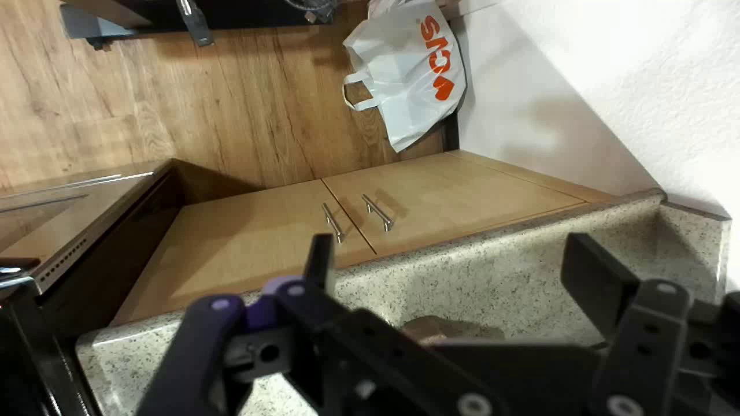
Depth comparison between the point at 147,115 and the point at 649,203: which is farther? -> point at 147,115
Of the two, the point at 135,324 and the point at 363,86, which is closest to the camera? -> point at 135,324
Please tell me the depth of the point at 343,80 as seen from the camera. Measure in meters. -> 1.33
